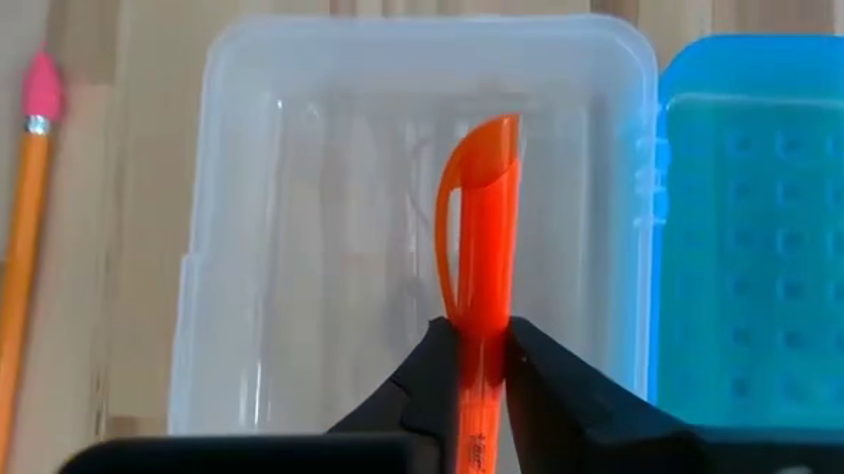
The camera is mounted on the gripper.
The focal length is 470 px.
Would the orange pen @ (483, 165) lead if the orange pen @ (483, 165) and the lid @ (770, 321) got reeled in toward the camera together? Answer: yes
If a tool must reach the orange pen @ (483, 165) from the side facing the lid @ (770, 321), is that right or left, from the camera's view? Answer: right
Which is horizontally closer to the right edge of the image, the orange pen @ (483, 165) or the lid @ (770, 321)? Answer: the lid
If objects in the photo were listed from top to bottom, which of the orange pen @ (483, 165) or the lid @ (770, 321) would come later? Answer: the lid
